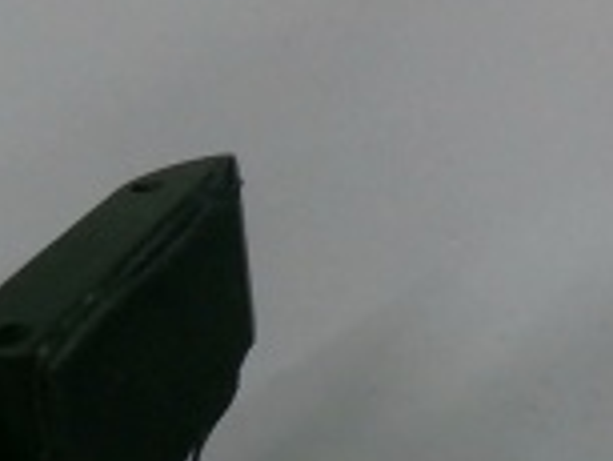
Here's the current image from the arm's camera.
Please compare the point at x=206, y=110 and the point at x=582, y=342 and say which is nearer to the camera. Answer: The point at x=582, y=342.
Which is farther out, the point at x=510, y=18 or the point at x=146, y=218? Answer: The point at x=510, y=18.
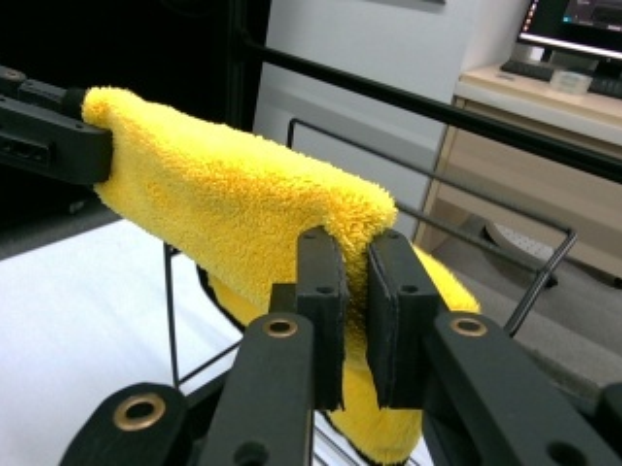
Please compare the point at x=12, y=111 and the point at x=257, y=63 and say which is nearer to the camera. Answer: The point at x=12, y=111.
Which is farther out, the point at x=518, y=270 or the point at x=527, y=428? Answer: The point at x=518, y=270.
